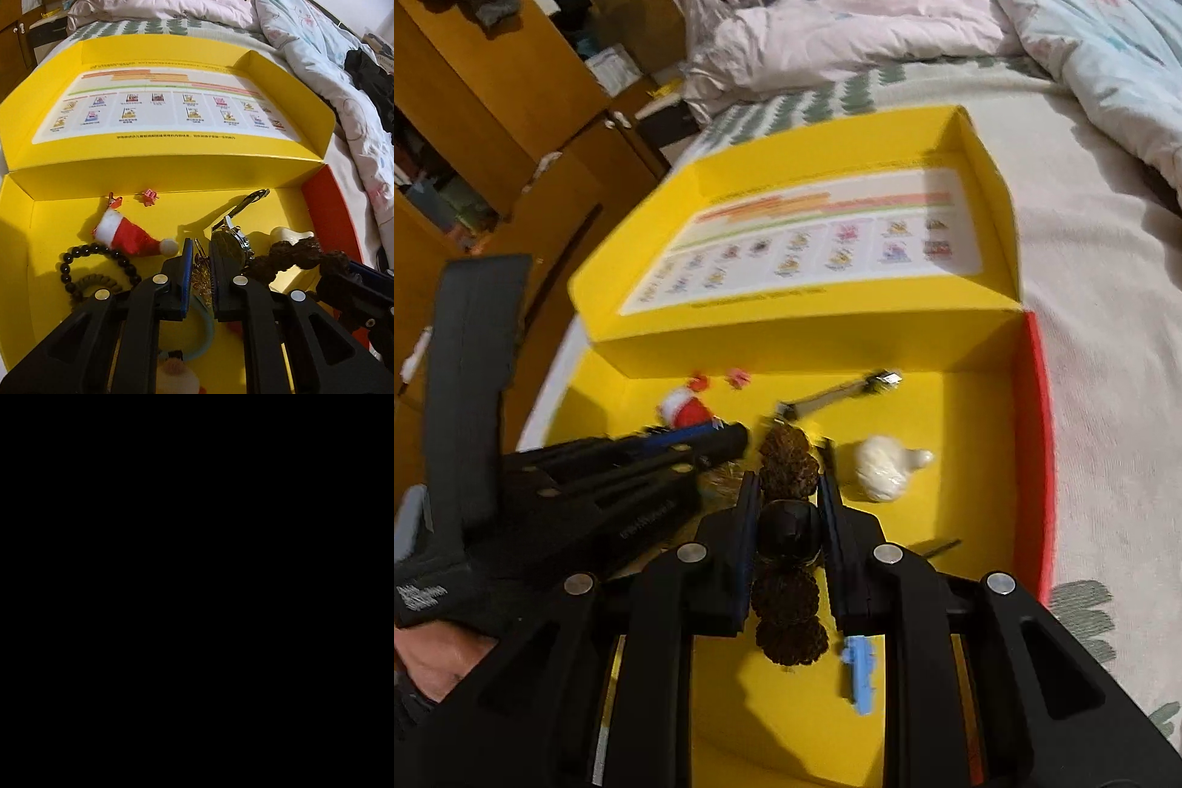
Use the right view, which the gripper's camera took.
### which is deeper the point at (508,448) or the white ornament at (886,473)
the point at (508,448)

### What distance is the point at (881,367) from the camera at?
22.2 centimetres

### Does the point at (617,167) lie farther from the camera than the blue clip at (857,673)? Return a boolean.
true

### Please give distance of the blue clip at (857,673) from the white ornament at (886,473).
9.6 centimetres

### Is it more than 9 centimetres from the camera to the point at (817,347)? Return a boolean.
true

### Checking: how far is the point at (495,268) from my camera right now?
7.4 centimetres

